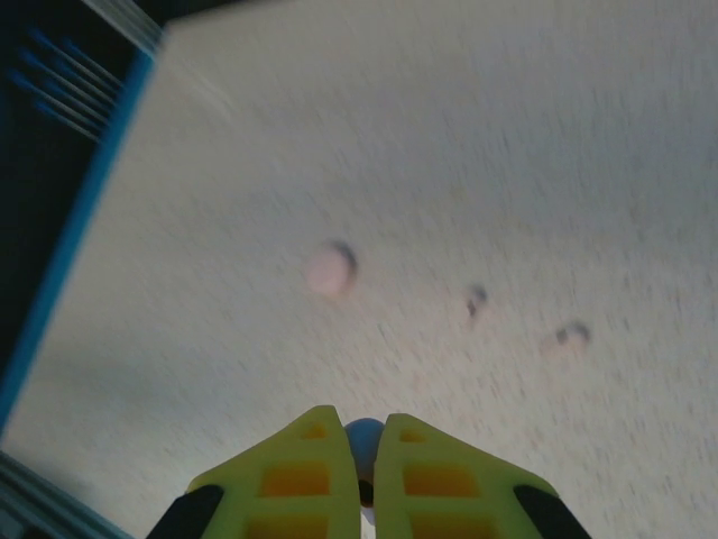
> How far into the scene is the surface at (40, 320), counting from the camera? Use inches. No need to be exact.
Estimated at 26 inches.
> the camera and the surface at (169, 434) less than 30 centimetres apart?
no
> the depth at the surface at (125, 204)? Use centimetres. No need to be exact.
Depth: 64 centimetres.
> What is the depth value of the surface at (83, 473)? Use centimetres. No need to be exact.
Roughly 50 centimetres.
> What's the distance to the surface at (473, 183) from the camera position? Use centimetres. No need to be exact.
It's about 39 centimetres away.
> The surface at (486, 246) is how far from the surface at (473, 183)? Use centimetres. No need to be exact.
About 6 centimetres, straight-line.
